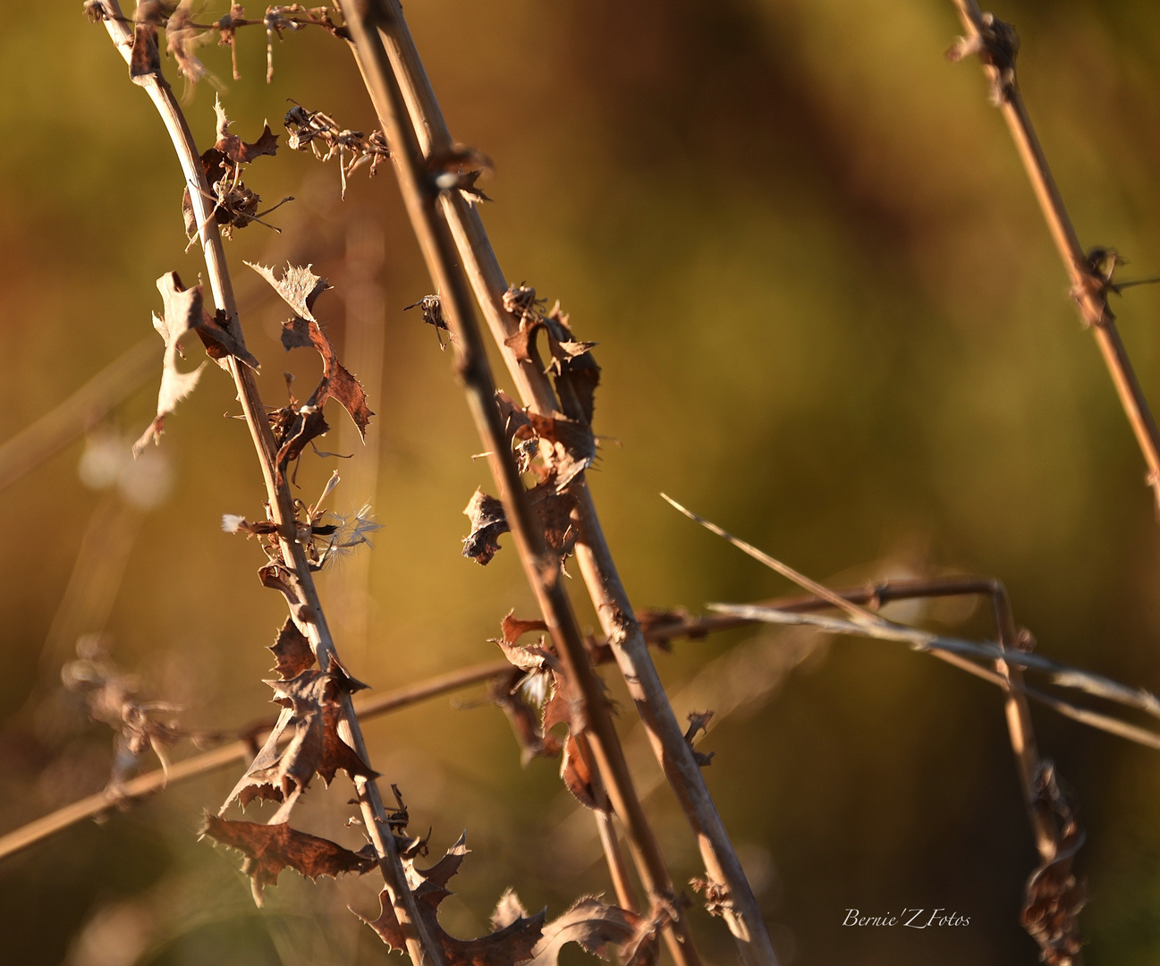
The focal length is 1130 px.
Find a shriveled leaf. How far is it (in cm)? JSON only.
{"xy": [1054, 877], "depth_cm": 27.2}
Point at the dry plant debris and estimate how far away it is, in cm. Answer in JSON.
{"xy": [334, 141], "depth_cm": 21.8}
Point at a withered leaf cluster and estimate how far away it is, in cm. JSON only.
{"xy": [542, 433], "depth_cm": 20.8}
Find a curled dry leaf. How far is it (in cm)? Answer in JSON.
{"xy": [543, 707], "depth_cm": 22.8}
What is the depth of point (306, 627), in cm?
21.2
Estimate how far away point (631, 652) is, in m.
0.21
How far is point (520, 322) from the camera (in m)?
0.21
